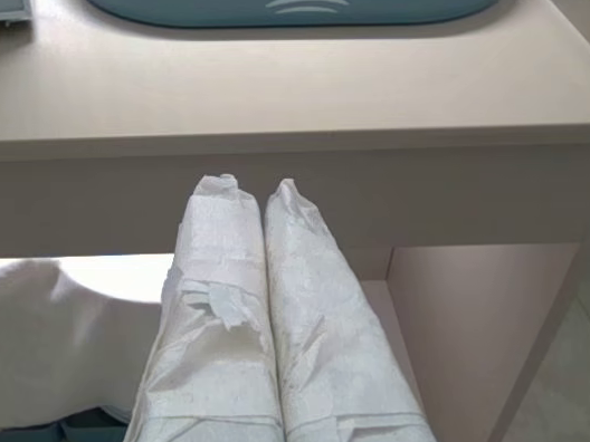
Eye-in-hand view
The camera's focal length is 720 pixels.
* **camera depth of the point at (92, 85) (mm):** 457
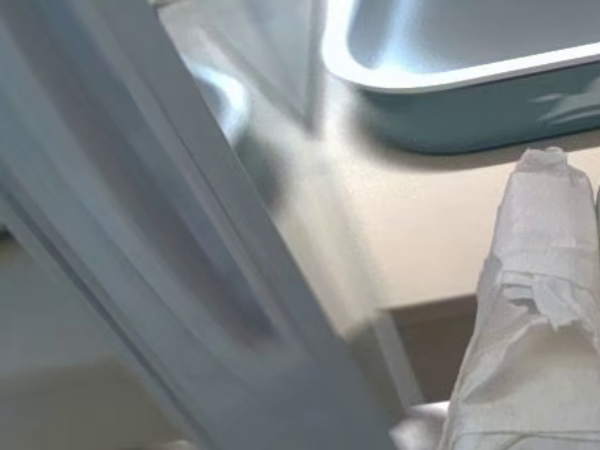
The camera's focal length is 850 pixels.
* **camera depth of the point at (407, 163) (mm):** 582
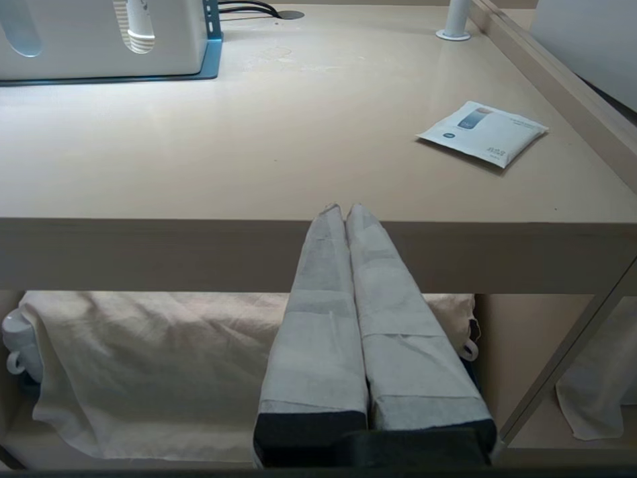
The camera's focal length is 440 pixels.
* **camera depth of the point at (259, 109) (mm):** 528
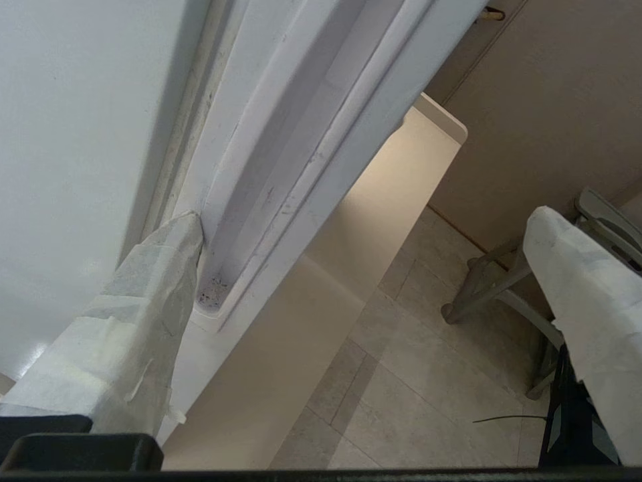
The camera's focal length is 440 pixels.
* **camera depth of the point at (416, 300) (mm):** 1722
